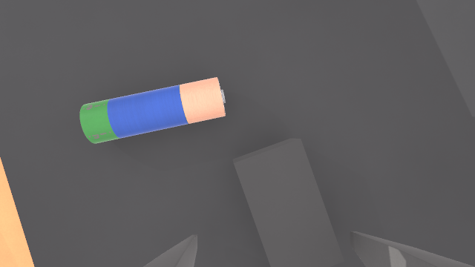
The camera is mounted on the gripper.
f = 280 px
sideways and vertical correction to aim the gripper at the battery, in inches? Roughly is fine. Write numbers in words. Left two inches, then up three inches
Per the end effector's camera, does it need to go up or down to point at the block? Up
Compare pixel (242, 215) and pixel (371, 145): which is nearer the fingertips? Pixel (242, 215)
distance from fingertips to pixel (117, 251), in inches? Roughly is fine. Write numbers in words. Three inches
